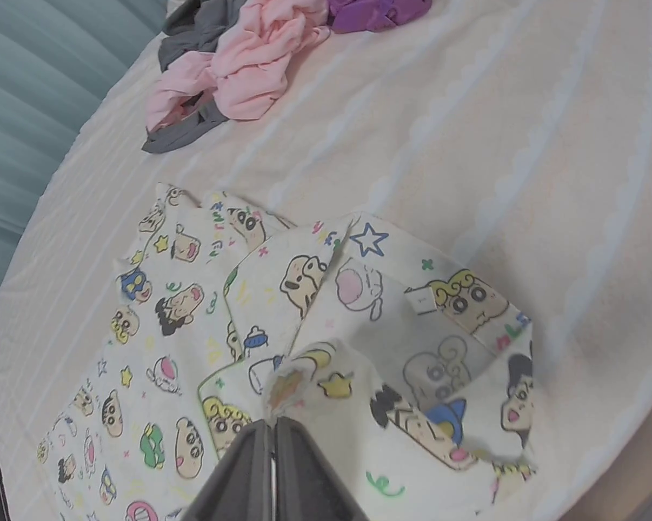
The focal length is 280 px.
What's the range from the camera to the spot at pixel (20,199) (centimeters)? 85.1 cm
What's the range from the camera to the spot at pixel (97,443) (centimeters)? 23.0 cm
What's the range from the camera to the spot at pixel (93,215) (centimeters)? 42.1 cm
